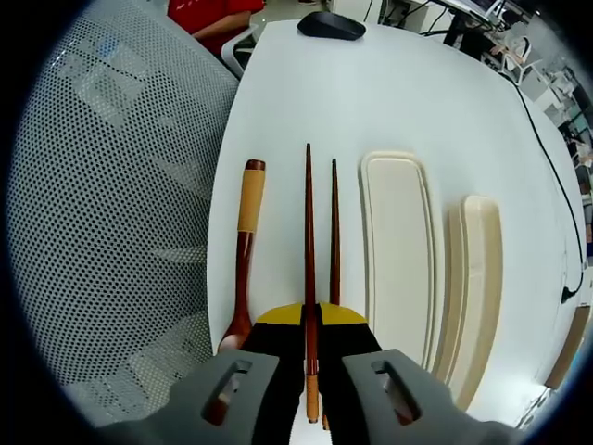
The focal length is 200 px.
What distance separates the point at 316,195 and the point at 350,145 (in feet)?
0.171

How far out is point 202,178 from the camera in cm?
16.0

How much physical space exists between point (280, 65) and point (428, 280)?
265 millimetres

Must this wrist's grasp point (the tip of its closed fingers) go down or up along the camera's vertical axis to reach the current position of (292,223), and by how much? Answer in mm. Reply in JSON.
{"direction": "up", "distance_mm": 51}

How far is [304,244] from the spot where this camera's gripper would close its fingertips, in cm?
4.0

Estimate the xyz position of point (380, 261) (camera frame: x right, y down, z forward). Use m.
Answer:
(0.052, 0.031, 0.128)

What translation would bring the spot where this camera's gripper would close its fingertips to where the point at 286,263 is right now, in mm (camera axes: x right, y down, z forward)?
(-24, -24, 4)

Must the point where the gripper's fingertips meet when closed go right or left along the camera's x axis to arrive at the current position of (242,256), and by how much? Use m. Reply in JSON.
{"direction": "left", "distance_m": 0.055}

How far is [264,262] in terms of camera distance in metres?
0.133

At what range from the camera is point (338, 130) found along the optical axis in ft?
0.503

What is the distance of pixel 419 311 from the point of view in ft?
0.386

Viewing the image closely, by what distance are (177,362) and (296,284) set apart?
0.458 ft

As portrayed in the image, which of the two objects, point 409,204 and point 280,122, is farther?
point 280,122

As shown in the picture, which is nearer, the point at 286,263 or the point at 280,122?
the point at 286,263

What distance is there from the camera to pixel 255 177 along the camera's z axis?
140 millimetres

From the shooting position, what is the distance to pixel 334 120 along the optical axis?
15.6cm

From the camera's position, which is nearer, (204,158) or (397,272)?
(397,272)

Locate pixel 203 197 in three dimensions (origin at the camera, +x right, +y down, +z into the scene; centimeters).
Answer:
(-9.4, -1.9, 16.2)

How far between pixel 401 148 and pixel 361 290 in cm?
12.0

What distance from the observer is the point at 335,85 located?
167mm

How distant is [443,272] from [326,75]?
0.219 m

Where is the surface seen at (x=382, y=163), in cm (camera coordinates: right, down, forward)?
(6.1, -4.3, 14.4)

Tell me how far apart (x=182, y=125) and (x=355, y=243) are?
0.172 metres

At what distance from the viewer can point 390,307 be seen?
0.120m

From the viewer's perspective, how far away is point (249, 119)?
0.161m
